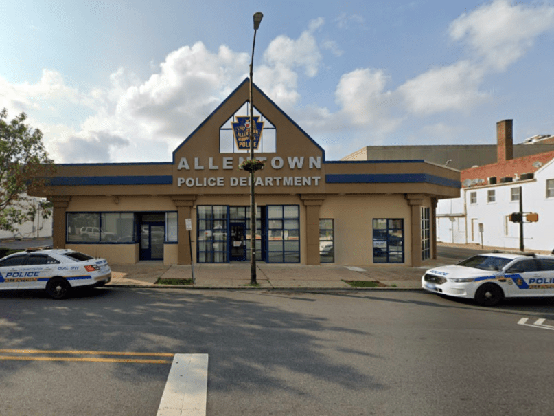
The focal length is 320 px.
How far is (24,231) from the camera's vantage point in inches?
1458

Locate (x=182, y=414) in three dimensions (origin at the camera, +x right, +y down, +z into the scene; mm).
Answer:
(-1149, 2521, 3880)

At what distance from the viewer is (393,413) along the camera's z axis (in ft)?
13.2

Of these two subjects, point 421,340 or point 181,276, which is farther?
point 181,276

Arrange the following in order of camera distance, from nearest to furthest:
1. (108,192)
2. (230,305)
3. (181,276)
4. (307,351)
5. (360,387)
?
1. (360,387)
2. (307,351)
3. (230,305)
4. (181,276)
5. (108,192)

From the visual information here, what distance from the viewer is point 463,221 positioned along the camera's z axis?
3528 cm

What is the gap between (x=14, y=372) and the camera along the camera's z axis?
4.92 metres

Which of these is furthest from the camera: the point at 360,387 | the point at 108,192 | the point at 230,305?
the point at 108,192

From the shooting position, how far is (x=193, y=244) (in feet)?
57.2

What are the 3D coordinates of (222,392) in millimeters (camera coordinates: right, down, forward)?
(-768, 2566, 4446)

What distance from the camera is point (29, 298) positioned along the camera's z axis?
9.83 m

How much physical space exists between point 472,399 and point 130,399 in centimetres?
459

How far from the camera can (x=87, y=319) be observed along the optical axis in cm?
768

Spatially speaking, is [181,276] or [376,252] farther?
[376,252]

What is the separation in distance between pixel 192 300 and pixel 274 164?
919 centimetres

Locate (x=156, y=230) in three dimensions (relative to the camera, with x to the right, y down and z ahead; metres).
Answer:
(-7.02, 1.27, 18.40)

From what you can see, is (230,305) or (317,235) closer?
(230,305)

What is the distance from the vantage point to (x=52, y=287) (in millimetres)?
9848

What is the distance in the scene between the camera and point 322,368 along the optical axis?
5.24 meters

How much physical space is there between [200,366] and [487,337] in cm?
597

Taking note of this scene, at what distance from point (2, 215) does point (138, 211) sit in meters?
5.77

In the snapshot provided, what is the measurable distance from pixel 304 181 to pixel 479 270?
30.2 ft

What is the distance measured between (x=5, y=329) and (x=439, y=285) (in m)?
11.6
